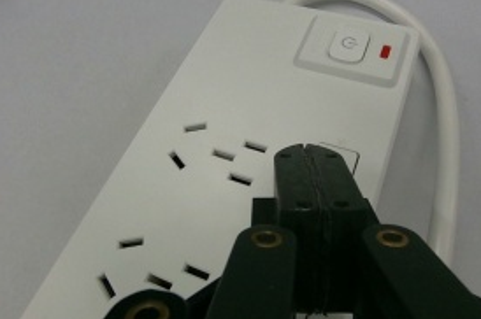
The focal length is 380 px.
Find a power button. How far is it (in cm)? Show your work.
Pixel: (348, 46)
Edge pixels: (334, 40), (364, 50)
Span in pixels = √((364 − 334)² + (50 − 40)²) = 32 px
Real span ≈ 1.2 cm
Distance from the camera = focal length × real span / span in pixels = 380 × 1.2 / 32 = 14.2 cm
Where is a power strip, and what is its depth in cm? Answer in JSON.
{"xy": [294, 76], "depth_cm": 14.2}
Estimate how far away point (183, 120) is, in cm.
13.6
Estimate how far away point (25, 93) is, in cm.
18.5
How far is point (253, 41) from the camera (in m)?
0.153
